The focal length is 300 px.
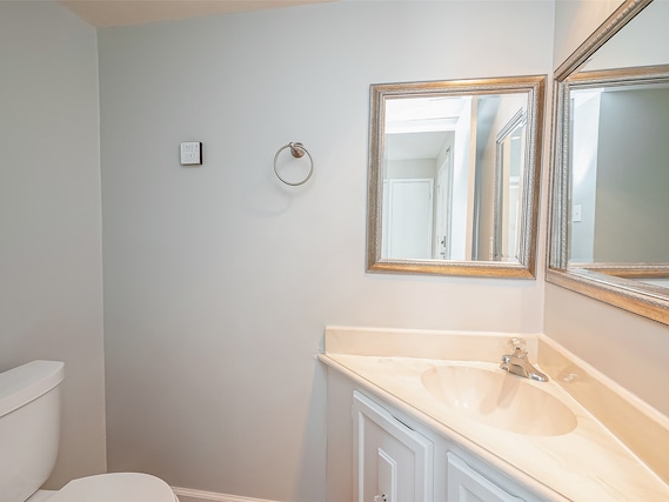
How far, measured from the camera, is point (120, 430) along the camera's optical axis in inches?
62.5

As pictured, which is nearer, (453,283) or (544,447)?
(544,447)

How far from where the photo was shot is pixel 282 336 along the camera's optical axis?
1397 mm

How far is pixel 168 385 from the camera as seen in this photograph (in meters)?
1.52

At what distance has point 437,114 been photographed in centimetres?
120

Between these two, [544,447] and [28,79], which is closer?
[544,447]

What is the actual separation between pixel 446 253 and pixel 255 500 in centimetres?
145

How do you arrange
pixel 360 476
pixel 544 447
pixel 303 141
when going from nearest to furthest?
pixel 544 447
pixel 360 476
pixel 303 141

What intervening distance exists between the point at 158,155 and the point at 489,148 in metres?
1.48

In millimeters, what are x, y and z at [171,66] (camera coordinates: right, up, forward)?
(-757, 861, 1459)

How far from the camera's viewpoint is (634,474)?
0.62 meters

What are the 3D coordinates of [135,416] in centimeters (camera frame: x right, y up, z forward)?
(-99, -83, 157)

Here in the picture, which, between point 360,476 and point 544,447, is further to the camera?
point 360,476

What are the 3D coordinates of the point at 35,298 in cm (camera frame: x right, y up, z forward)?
(-120, -19, 130)

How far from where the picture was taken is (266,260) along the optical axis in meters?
1.39

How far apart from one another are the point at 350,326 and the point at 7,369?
4.29 ft

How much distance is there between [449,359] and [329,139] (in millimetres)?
1050

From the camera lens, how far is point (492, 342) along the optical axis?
118 cm

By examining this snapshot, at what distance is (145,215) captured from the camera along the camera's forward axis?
59.6 inches

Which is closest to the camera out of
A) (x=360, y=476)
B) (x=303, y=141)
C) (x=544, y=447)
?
(x=544, y=447)

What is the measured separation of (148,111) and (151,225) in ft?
1.77

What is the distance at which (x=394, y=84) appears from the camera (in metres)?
1.23

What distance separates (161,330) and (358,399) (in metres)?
1.02
